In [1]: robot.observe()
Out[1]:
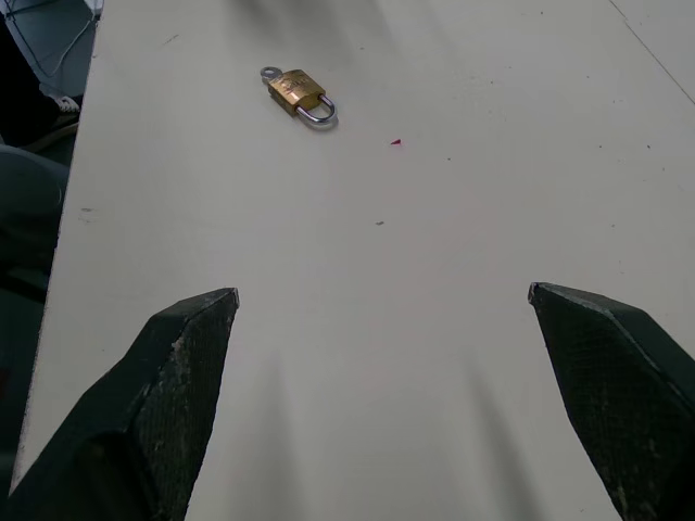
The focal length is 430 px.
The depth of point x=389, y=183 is twenty-two centimetres.
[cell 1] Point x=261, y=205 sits twenty centimetres from the camera.
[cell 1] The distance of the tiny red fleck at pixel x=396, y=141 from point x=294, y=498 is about seventeen centimetres.
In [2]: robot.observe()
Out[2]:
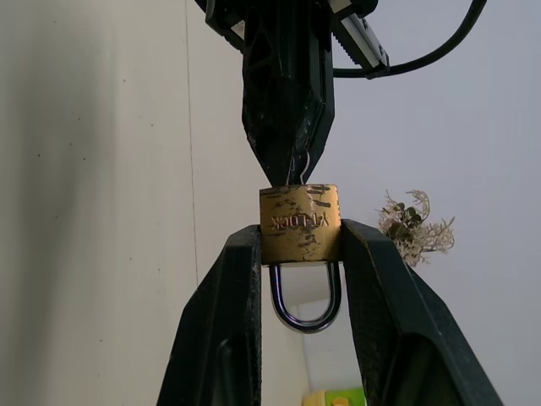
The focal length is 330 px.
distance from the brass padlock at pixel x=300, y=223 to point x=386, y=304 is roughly four centimetres
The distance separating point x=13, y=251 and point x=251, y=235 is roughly fourteen centimetres.
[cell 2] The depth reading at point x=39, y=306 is seventeen centimetres.
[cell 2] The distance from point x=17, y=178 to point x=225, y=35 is fourteen centimetres.
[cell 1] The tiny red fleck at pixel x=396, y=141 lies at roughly twenty-three centimetres from the camera.
